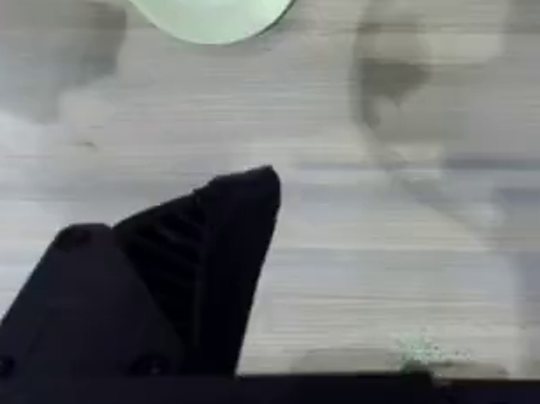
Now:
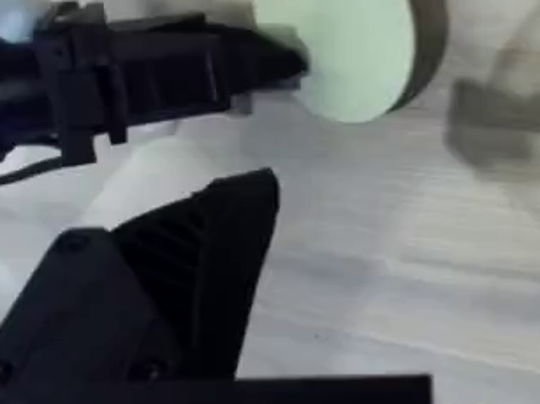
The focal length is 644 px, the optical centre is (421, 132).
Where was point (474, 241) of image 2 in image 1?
[361, 142]
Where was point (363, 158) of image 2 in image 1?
[247, 76]
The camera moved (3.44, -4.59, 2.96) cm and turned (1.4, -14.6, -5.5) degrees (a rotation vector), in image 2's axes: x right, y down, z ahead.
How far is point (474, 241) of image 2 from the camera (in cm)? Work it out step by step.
Match in image 1: (361, 142)
Lens distortion: small
With the camera's turn undone = (361, 142) rotated by (-1.4, 14.6, 5.5) degrees = (524, 160)
Shift in y = 160 - 241 = -81 px
Pixels from centre = 160 - 132 = 28 px
Depth = (focal length * move down - pixels from centre * move ahead) / shift = (644 * (-4.59) - 28 * 2.96) / (-81) = (-2955.96 - 82.88) / (-81) = -3038.84 / (-81) = 37.5 cm
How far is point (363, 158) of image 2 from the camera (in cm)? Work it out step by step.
Match in image 1: (247, 76)
Lens distortion: small
With the camera's turn undone = (247, 76) rotated by (-1.4, 14.6, 5.5) degrees = (420, 85)
Shift in y = 85 - 158 = -73 px
Pixels from centre = 85 - 132 = -47 px
Depth = (focal length * move down - pixels from centre * move ahead) / shift = (644 * (-4.59) - (-47) * 2.96) / (-73) = (-2955.96 - (-139.12)) / (-73) = -2816.84 / (-73) = 38.6 cm
